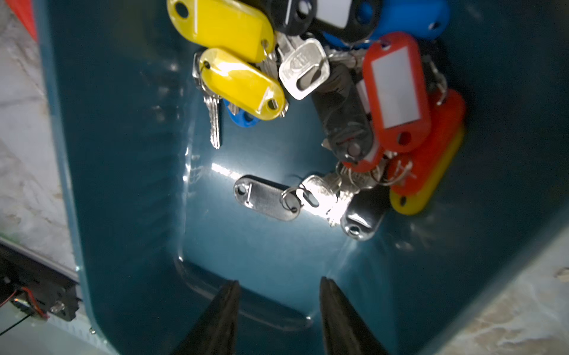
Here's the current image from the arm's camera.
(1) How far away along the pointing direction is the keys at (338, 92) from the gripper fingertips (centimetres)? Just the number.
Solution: 4
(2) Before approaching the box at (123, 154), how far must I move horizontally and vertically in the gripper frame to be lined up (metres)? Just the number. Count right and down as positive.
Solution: -0.08, -0.05
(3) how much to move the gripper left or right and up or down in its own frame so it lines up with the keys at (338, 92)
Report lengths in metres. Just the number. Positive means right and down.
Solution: +0.03, -0.08
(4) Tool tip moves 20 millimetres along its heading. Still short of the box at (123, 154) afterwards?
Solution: yes
